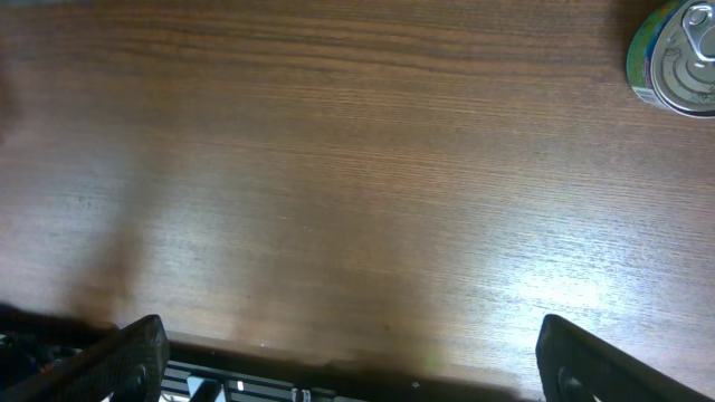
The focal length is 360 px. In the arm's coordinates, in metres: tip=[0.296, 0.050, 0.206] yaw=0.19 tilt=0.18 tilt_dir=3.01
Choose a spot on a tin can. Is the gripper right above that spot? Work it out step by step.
Tin can: pixel (671, 51)
Spot straight below the gripper: (401, 147)
Offset right in the picture ≈ 0.158 m
Offset up in the picture ≈ 0.073 m
Picture right, in the arm's axes = (cos(yaw), sin(yaw)) = (cos(0.19), sin(0.19)) = (0.982, 0.189)
Picture up, in the arm's axes = (-sin(yaw), cos(yaw)) = (-0.189, 0.982)
Move = offset right · picture right + offset up · picture up = 0.158 · (0.982, 0.189) + 0.073 · (-0.189, 0.982) = (0.141, 0.102) m
New position = tip + move = (0.296, 0.050) + (0.141, 0.102) = (0.437, 0.152) m
Length of the move = √(0.141² + 0.102²) = 0.174 m
Lined up (within 0.02 m)? 0.174 ≥ 0.02, so no
